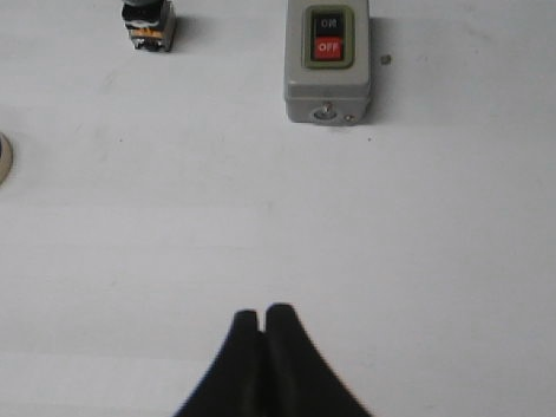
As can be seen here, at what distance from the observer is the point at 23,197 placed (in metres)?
0.407

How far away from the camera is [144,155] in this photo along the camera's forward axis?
1.380 ft

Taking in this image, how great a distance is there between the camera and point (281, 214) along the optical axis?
0.401m

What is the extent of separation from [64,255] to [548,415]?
313 millimetres

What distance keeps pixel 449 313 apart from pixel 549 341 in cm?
5.9

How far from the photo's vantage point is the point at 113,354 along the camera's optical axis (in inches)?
14.30

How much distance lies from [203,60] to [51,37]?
128 millimetres

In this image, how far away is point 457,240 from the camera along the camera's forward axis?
388 mm

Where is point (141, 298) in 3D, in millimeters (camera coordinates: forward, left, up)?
(378, 89, -58)

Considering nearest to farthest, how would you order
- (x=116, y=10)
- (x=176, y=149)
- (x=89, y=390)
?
(x=89, y=390)
(x=176, y=149)
(x=116, y=10)

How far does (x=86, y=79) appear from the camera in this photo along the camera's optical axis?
1.471 feet

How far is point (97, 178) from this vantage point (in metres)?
0.413

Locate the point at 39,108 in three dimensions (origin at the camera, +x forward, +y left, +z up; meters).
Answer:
(0.438, 0.182, 0.076)

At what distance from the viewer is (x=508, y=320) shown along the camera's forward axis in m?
0.366

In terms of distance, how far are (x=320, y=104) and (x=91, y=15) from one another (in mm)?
215

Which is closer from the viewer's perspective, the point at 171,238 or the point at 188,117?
the point at 171,238

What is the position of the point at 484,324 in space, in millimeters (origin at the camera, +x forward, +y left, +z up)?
(365, -127, -71)

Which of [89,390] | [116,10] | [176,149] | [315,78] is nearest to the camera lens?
[89,390]

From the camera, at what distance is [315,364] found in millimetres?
90

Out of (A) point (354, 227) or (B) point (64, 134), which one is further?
(B) point (64, 134)

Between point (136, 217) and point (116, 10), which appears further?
point (116, 10)

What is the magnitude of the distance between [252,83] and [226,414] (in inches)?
15.32

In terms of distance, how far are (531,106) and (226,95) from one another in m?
0.224
